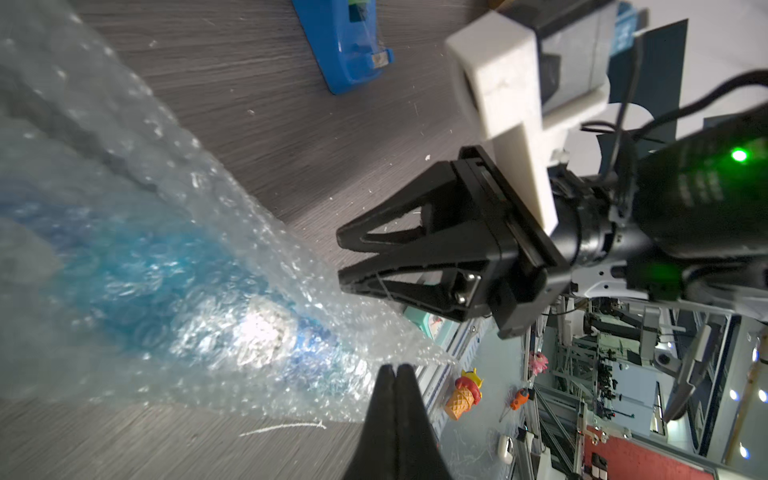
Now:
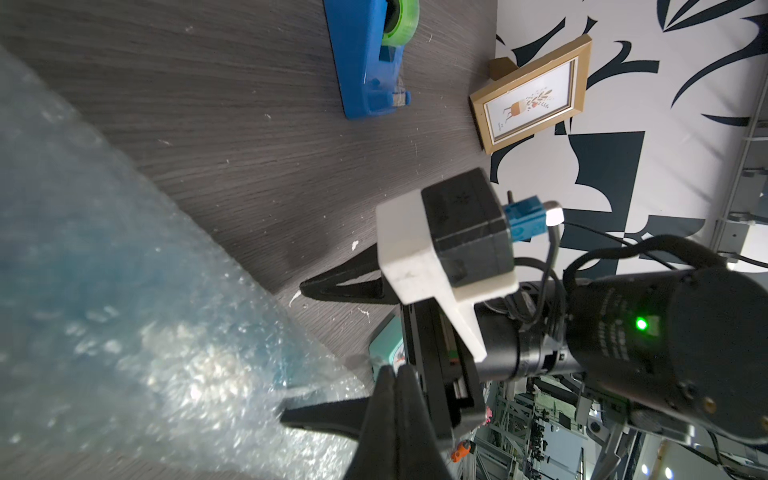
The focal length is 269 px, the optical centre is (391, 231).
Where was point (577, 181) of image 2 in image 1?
[610, 100]
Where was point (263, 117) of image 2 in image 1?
[246, 113]
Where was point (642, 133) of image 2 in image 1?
[685, 23]
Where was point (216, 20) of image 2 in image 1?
[176, 28]
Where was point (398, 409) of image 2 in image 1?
on the gripper
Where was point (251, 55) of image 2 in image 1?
[219, 54]
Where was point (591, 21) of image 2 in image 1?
out of view
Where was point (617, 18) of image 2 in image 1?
out of view
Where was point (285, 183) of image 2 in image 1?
[283, 173]
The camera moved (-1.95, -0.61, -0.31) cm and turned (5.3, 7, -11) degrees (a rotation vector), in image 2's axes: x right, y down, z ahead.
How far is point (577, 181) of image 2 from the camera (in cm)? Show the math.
Match in image 1: (610, 100)
Lens distortion: small, but non-square pixels can throw off triangulation
Depth by eye ≈ 64.6 cm
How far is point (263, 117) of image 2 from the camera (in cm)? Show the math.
Match in image 1: (246, 113)
Lens distortion: small, but non-square pixels can throw off triangulation
Depth by eye ≈ 17.5 cm
